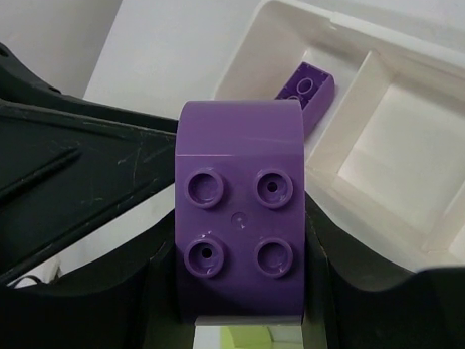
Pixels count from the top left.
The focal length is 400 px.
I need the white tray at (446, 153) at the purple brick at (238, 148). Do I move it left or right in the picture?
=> Left
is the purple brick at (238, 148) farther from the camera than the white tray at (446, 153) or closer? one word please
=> Closer
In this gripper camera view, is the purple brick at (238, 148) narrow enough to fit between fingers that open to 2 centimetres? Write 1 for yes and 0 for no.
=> 0
